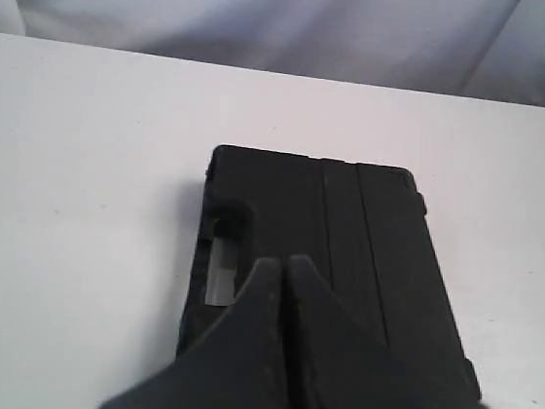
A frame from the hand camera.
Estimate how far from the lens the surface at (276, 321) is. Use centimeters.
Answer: The camera is 8.8 cm from the surface at (276, 321).
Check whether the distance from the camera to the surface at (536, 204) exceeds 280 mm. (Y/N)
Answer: Y
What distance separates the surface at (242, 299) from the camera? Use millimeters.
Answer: That's 95 mm.
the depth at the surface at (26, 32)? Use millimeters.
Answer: 821 mm or so.
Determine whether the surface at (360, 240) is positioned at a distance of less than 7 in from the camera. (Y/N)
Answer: N
